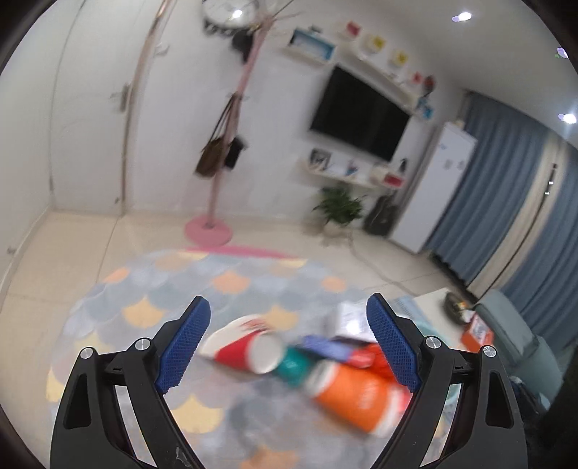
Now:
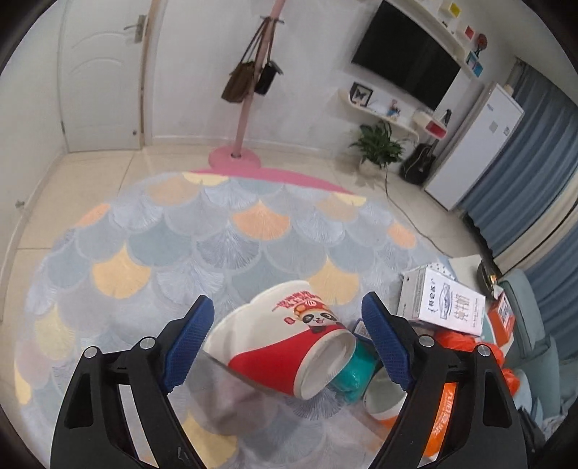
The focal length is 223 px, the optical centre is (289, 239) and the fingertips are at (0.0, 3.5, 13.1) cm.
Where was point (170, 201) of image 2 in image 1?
[172, 270]
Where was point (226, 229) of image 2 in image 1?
[210, 287]
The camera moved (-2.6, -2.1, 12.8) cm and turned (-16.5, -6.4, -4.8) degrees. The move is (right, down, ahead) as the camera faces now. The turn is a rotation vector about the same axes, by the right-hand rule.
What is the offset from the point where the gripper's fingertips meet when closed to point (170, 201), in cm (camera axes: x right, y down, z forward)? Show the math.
Same point in image 1: (172, 270)
Lens distortion: too large to triangulate
Depth ≈ 20.4 cm
Right of the camera ≈ -12.3 cm
Down from the camera ≈ -3.9 cm
Offset = (right, down, depth) − fingertips = (-12.3, -3.9, 20.4) − (0.0, 3.5, 13.1) = (-12.3, -7.4, 7.3) cm
Between the fingers? no
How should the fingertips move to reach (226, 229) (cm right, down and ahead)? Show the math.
Same point in image 1: (210, 287)
Lens distortion: too large to triangulate
Depth ≈ 20.8 cm
Right of the camera = (x − centre x) × depth / focal length = (226 − 289) × 20.8 / 223 = -5.9 cm
Down from the camera = (y − centre y) × depth / focal length = (229 − 239) × 20.8 / 223 = -0.9 cm
Offset = (right, down, depth) − fingertips = (-5.9, -0.9, 20.8) − (0.0, 3.5, 13.1) = (-5.9, -4.4, 7.7) cm
Between the fingers? no
